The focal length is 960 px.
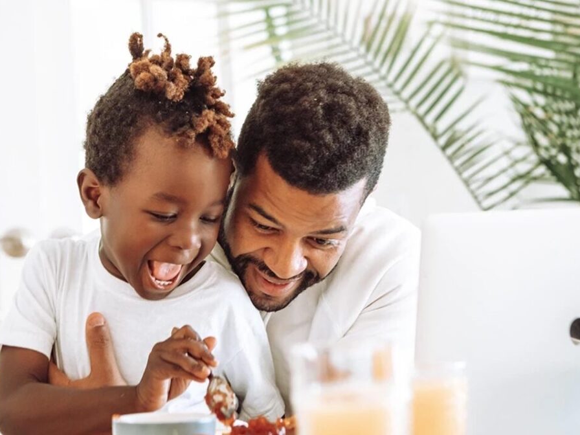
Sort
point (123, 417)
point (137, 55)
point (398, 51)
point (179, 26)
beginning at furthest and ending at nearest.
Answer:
point (179, 26) → point (398, 51) → point (137, 55) → point (123, 417)

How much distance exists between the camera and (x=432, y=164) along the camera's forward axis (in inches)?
131

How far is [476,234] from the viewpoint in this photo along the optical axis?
1.05 meters

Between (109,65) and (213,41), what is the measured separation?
337 millimetres

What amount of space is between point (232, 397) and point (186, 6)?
1.91 metres

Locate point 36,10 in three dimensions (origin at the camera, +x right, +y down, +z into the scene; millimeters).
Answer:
(-733, -598, 2764)

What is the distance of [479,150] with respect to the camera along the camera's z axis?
8.26 feet

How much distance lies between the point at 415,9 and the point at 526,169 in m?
0.76

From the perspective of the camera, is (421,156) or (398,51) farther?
(421,156)

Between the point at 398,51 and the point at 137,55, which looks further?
the point at 398,51

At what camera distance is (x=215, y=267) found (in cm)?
154

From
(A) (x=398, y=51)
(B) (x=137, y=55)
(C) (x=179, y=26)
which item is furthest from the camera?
(C) (x=179, y=26)

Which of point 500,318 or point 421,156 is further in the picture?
point 421,156

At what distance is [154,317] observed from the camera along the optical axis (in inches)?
58.2

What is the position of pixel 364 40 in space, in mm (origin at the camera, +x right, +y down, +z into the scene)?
(199, -472, 2559)

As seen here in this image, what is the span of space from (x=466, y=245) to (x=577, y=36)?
146 centimetres

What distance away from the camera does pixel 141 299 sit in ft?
4.88

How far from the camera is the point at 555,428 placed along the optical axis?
3.39 ft

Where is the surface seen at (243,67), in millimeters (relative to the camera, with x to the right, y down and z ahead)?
(-140, -455, 2907)

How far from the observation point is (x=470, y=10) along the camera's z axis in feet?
11.0

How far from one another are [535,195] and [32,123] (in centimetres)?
186

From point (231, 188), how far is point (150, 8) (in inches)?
63.0

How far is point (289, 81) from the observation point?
1.48 meters
